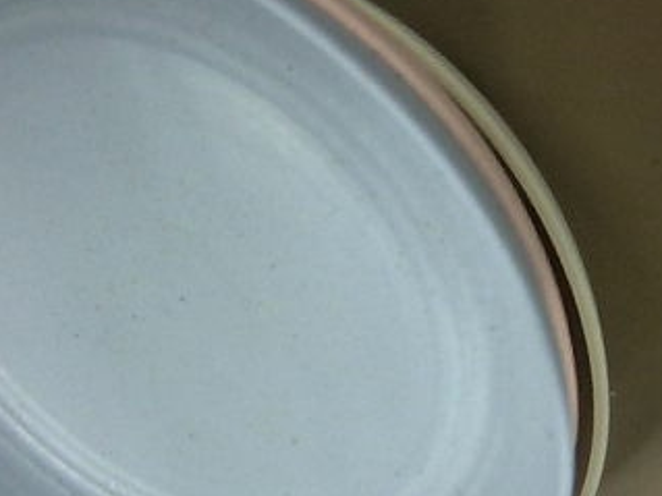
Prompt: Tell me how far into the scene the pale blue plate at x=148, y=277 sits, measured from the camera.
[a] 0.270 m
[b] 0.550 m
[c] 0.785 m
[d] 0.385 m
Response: [a]

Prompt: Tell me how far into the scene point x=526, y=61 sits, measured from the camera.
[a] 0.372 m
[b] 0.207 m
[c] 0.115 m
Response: [b]

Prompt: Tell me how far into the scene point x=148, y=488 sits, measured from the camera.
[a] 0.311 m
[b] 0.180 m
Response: [a]

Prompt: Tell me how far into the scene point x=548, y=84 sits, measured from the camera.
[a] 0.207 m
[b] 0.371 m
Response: [a]

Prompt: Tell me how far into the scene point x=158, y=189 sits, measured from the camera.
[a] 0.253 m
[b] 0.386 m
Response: [a]

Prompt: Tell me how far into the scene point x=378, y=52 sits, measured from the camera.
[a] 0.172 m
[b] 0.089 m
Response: [a]

